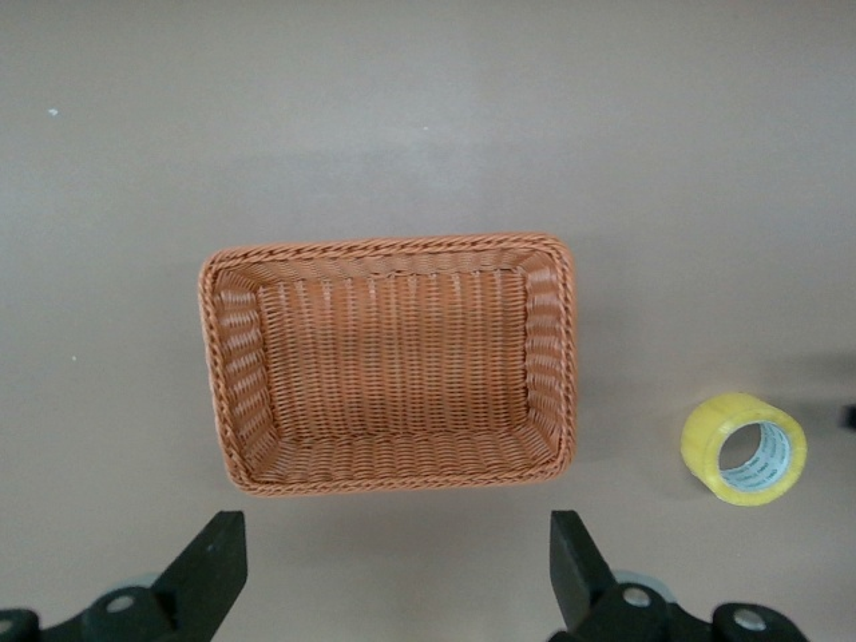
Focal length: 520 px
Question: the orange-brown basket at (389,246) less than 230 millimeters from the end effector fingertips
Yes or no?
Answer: No.

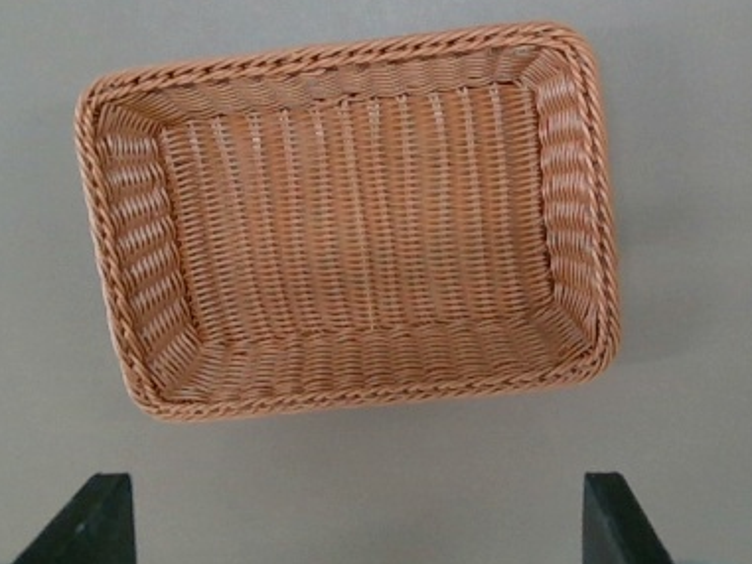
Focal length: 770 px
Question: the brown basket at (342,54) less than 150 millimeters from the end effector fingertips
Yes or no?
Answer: No.

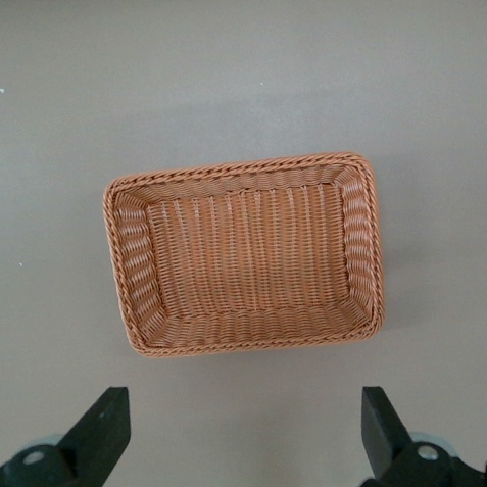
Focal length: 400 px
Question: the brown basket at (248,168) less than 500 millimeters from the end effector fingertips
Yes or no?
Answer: Yes.

